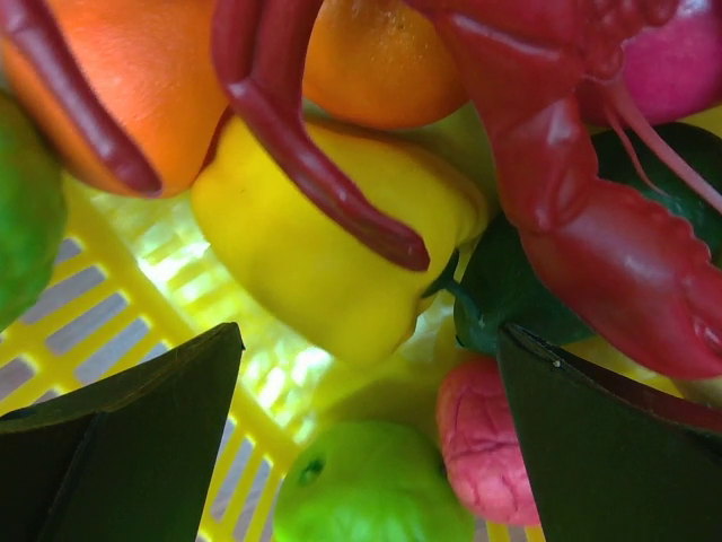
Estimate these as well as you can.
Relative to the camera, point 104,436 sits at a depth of 7.4 cm.
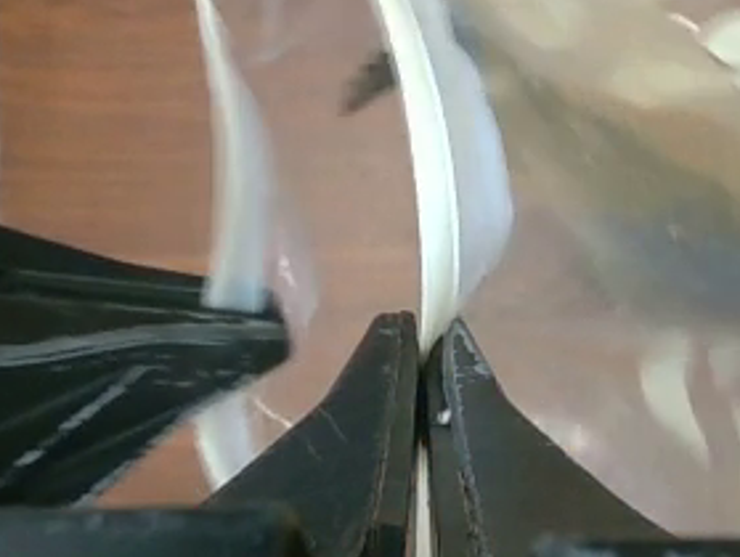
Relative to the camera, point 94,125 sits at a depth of 58.0 cm.
